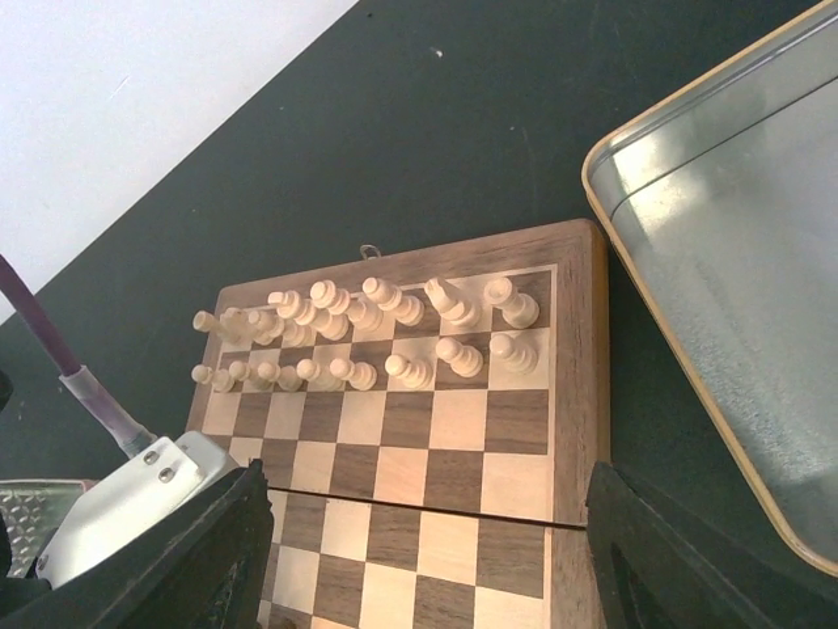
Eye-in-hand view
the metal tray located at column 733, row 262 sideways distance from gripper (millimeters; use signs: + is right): 141
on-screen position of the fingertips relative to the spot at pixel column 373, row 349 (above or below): below
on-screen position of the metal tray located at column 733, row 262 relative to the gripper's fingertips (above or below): above
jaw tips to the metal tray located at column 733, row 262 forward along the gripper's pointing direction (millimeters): 150
